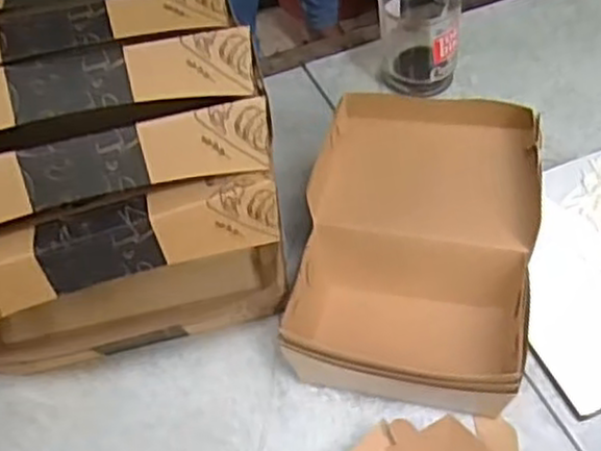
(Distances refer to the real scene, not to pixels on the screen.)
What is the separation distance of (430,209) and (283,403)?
6.02 inches

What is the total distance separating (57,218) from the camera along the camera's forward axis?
1.309 ft

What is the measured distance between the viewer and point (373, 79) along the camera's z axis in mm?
684

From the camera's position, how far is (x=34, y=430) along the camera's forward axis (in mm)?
501

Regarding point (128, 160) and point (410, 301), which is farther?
point (410, 301)

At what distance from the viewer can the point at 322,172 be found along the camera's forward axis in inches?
20.28

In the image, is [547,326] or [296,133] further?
[296,133]

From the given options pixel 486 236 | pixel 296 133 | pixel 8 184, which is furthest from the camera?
pixel 296 133

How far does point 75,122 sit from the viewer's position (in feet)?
1.250

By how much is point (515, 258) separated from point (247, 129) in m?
0.193

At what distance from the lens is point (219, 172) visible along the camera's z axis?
1.285ft

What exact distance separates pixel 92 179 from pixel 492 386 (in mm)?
240

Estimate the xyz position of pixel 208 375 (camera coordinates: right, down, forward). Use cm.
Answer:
(-5.8, 9.6, 51.0)

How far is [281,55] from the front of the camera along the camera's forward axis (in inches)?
27.82

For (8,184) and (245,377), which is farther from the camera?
(245,377)

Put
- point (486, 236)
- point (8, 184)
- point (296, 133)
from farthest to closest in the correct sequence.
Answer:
point (296, 133)
point (486, 236)
point (8, 184)

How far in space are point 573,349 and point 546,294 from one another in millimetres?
42

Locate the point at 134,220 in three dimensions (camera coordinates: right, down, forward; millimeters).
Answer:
(-80, -3, 385)

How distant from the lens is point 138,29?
0.409m

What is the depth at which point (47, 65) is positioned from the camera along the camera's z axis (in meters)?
0.384

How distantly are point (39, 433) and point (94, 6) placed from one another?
0.859 feet

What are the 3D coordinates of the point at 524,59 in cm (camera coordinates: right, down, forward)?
(20.3, -15.0, 68.0)

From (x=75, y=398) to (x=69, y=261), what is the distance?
0.157 meters
